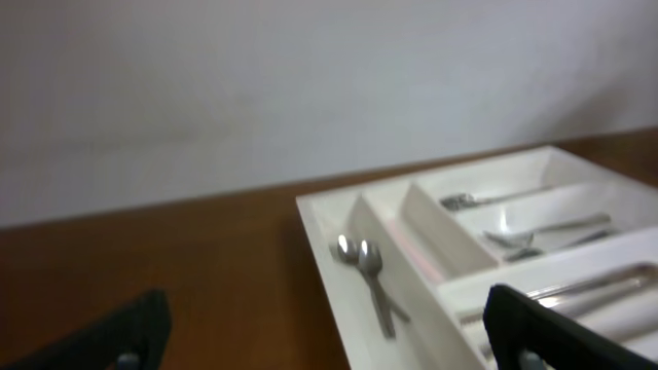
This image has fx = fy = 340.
Q: What's the camera's distance to the spot at column 401, row 263?
A: Close to 35.8 centimeters.
Q: How far from the camera would you say the spot at column 338, row 84 is?
A: The camera is 59.0 centimeters from the spot at column 338, row 84.
Q: If you stretched a string from the spot at column 388, row 192 straight to the spot at column 65, row 67, how long would it be?
A: They're about 53.5 centimeters apart.
Q: Which of the spot at column 535, row 170 or the spot at column 220, row 185 is the shorter distance from the camera?
A: The spot at column 535, row 170 is closest.
Q: How far are the spot at column 401, row 263 and the spot at column 240, row 303 from each other?
A: Around 18.8 centimeters, point to point.
Q: Looking at this photo, what's the depth of the spot at column 65, row 67?
A: It's about 51.4 centimeters away.
Q: Which of the spot at column 388, row 192 and the spot at column 240, row 303 is at the front, depth-wise?
A: The spot at column 240, row 303 is closer.
